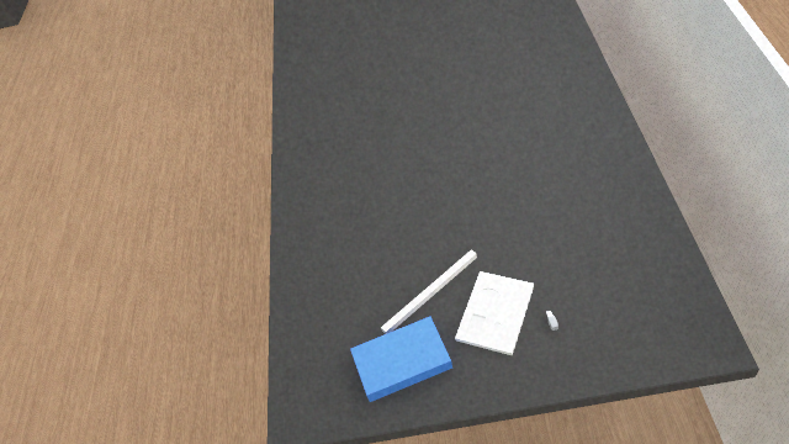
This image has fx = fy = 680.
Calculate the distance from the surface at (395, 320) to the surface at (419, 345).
7cm
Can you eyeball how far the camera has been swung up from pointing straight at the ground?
40°
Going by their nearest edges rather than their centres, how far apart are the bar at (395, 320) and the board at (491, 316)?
3cm
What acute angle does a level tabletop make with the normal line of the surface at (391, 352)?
90°
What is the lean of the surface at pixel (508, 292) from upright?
89°
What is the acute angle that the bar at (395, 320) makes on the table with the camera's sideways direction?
41°
